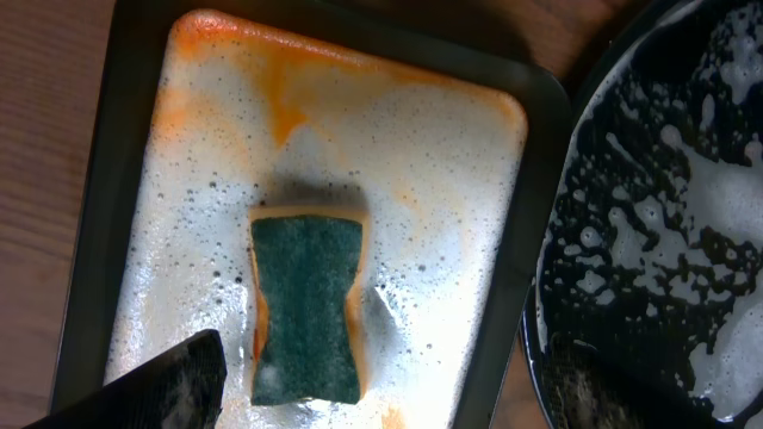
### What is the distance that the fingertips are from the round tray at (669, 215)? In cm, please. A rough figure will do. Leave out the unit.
21

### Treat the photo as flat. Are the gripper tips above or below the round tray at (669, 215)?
below

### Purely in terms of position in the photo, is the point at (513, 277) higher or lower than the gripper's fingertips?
higher

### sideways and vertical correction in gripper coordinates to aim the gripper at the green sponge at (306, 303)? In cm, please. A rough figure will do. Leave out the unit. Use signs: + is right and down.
-3, 4

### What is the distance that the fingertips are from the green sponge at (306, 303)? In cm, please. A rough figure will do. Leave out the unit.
8

